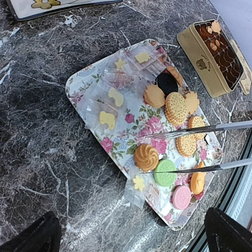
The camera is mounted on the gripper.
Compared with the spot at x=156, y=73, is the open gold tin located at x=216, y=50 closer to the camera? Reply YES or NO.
NO
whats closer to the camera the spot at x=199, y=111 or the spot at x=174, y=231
the spot at x=174, y=231
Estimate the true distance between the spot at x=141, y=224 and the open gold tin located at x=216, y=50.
41.9 centimetres
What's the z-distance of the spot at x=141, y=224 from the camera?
24.6 centimetres
